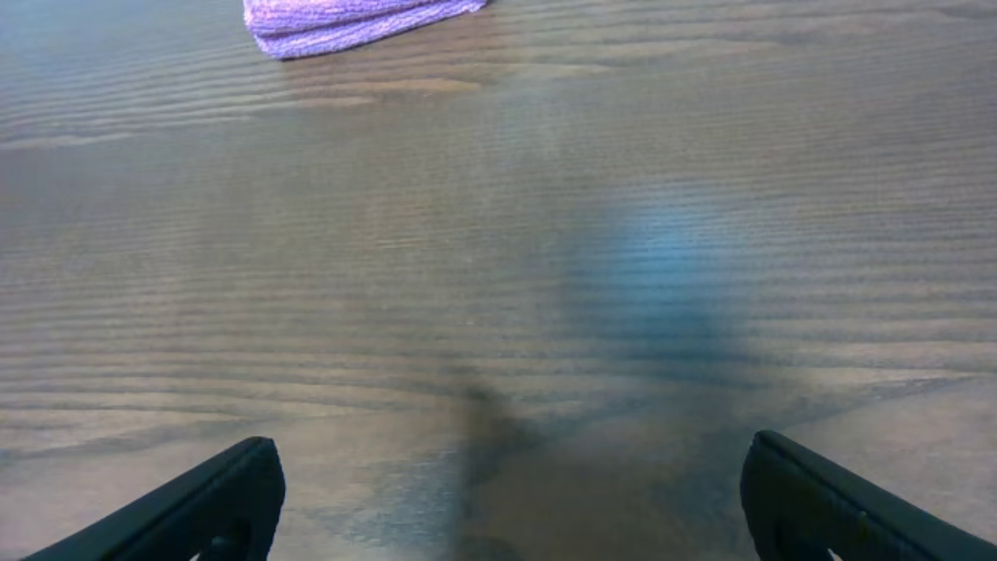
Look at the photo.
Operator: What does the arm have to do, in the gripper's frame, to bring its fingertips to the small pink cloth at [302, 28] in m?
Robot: 0.119 metres left, 0.076 metres up and 0.265 metres forward
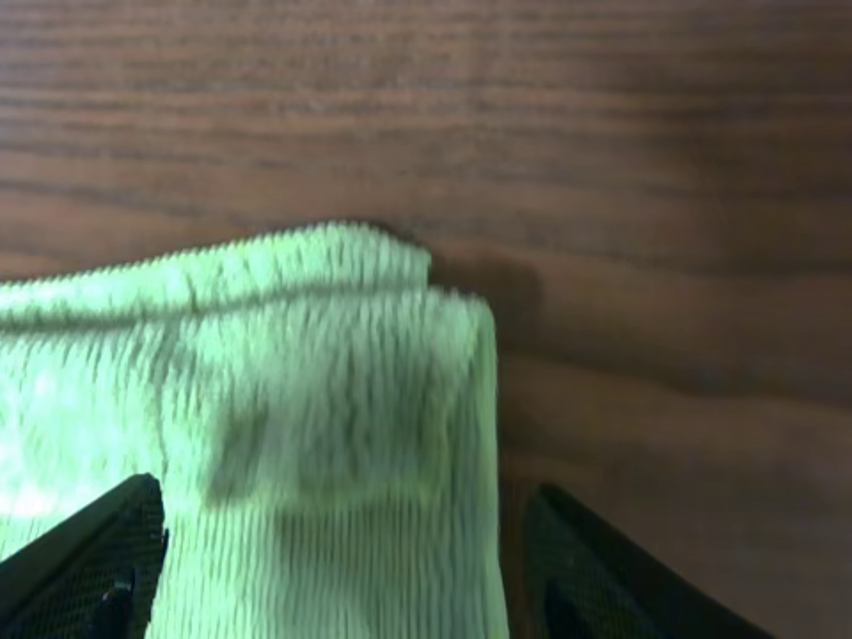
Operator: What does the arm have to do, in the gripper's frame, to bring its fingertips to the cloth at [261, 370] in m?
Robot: 0.016 metres left, 0.012 metres up and 0.031 metres forward
